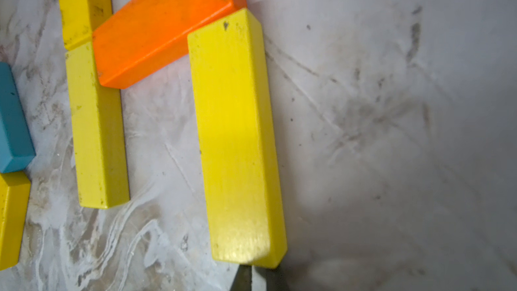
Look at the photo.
fingertips to the yellow plank seen at <236, 131>	left: 0.010 m, then up: 0.054 m, then forward: 0.014 m
